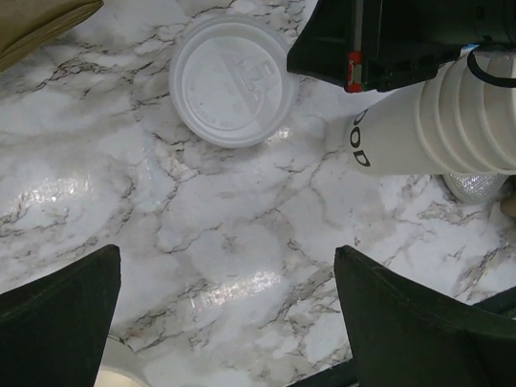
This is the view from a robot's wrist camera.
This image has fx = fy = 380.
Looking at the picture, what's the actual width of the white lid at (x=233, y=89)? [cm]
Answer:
About 8.6 centimeters, judging by the image.
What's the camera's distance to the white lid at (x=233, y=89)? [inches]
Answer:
Somewhere near 10.8 inches.
